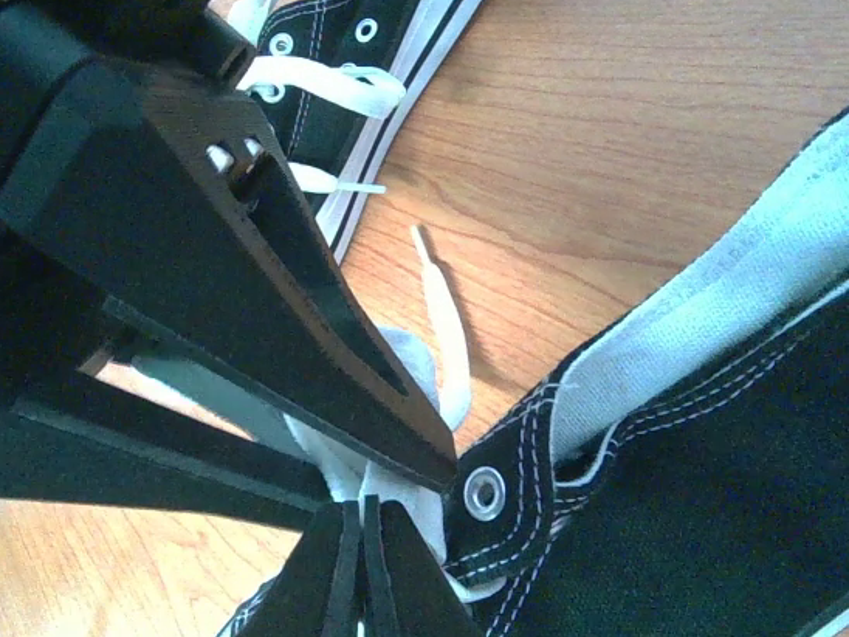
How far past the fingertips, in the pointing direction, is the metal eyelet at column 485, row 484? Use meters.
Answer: about 0.02 m
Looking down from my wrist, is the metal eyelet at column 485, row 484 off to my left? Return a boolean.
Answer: false
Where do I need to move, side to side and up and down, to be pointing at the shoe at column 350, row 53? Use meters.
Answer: left by 0.01 m, up by 0.06 m
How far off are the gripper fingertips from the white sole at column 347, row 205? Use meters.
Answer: about 0.16 m
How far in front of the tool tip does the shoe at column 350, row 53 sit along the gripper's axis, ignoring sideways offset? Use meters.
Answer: about 0.17 m
